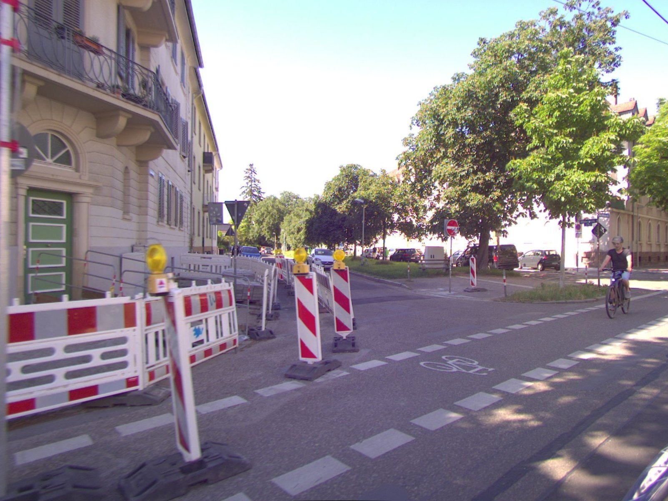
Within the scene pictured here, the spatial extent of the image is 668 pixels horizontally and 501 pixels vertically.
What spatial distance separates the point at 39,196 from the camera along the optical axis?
28.7 feet

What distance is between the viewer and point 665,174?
82.2ft

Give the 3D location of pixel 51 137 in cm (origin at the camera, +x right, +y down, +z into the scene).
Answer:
(-606, -233, 899)

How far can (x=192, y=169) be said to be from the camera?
1012 inches

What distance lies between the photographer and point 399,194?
3028 centimetres

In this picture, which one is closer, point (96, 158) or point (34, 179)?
point (34, 179)

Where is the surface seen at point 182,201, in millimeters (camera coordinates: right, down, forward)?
(-7413, -2324, 20399)

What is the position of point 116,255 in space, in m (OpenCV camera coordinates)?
(-5.44, 0.12, 10.48)

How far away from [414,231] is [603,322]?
74.7 feet

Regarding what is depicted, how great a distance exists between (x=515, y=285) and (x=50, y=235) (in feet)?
49.6

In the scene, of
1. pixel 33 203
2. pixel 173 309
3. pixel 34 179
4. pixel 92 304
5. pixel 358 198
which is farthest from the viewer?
pixel 358 198

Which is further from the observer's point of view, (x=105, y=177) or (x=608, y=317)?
(x=105, y=177)

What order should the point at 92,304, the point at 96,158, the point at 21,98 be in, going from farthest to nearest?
1. the point at 96,158
2. the point at 92,304
3. the point at 21,98

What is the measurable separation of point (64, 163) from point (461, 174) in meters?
17.3

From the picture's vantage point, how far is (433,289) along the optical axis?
15.9m

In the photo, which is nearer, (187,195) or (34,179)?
(34,179)

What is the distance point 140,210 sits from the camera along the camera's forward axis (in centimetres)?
1275

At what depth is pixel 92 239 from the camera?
31.7 ft

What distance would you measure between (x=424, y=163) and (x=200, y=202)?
17027 millimetres

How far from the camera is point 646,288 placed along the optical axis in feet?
53.9

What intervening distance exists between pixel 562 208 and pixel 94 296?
1363cm

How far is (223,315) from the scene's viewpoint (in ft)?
33.1

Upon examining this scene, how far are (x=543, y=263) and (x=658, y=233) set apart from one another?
1517cm
